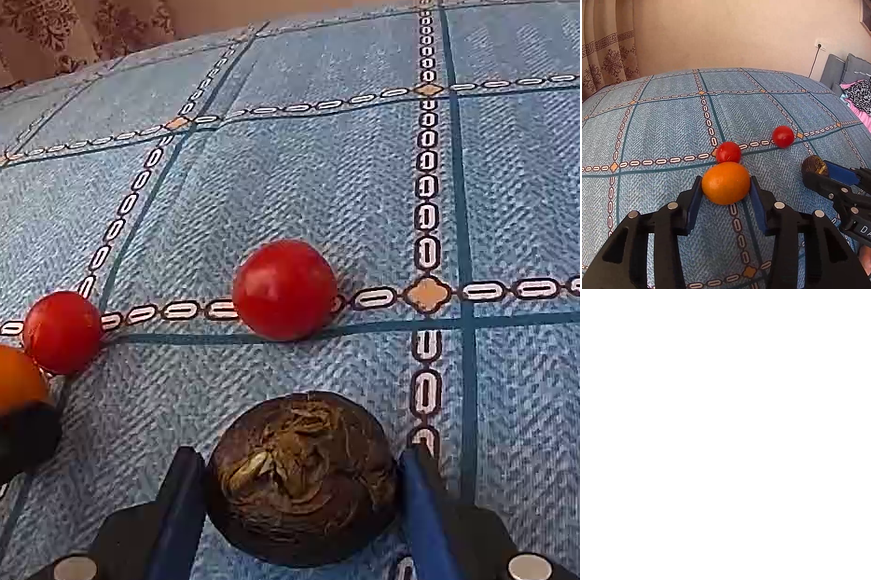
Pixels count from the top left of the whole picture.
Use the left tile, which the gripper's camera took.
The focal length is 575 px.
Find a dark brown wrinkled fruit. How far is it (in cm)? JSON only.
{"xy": [304, 492], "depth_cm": 10.6}
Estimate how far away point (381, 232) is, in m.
0.18
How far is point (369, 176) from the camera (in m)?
0.20
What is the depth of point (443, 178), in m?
0.19
